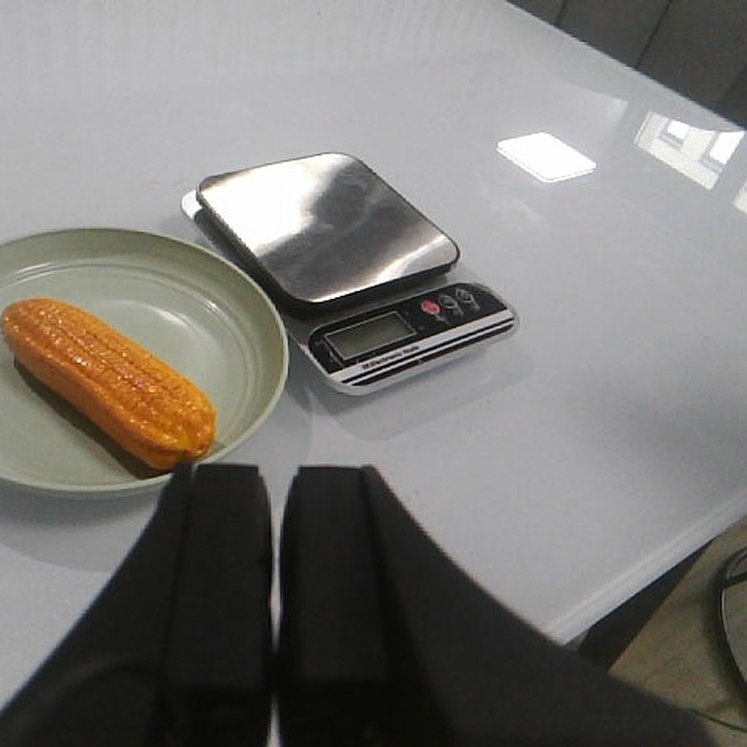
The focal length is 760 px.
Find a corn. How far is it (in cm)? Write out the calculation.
Position in the image: (136, 397)
Edge pixels: (82, 412), (135, 340)
Size in pixels = √((135 − 82)² + (412 − 340)²) = 89 px
Real size ≈ 4.3 cm
Distance = focal length × real size / size in pixels = 760 × 4.3 / 89 = 36.7 cm
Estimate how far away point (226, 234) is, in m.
0.478
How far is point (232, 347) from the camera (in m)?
0.439
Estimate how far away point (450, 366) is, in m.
0.471
